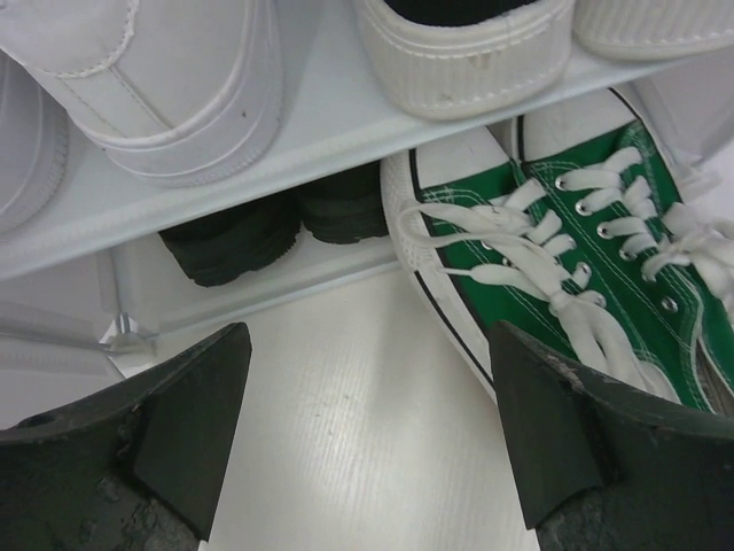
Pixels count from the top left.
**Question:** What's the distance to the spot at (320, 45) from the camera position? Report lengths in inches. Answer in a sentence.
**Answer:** The depth of the spot at (320, 45) is 8 in.

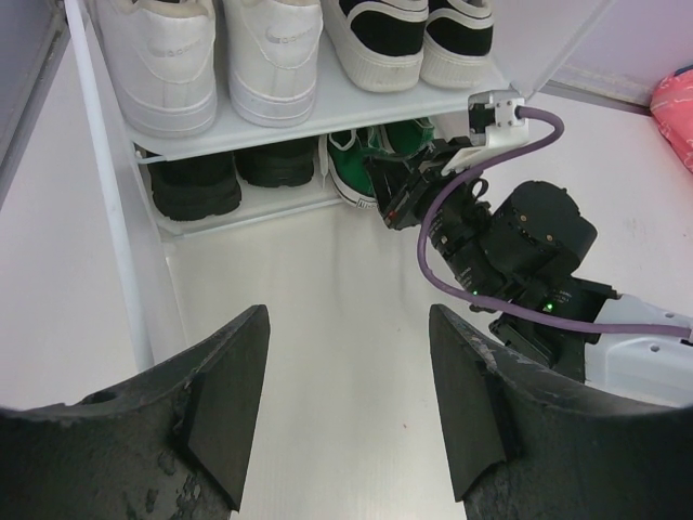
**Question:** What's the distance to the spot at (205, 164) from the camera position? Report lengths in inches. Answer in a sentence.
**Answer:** The depth of the spot at (205, 164) is 17 in.

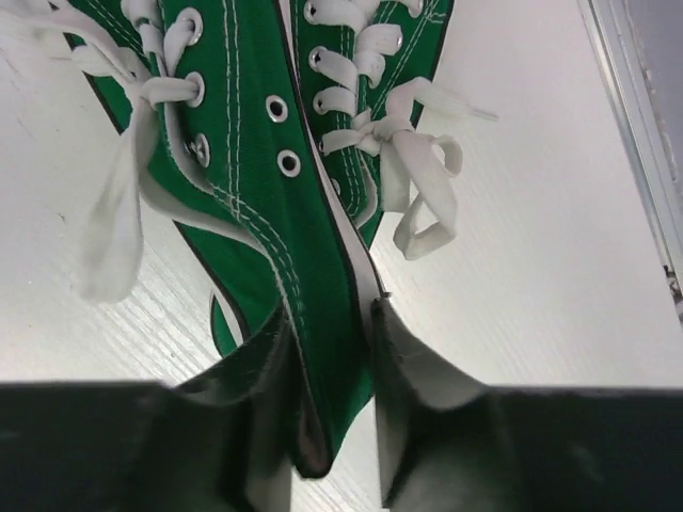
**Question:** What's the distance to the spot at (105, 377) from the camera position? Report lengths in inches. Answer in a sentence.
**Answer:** The depth of the spot at (105, 377) is 9 in.

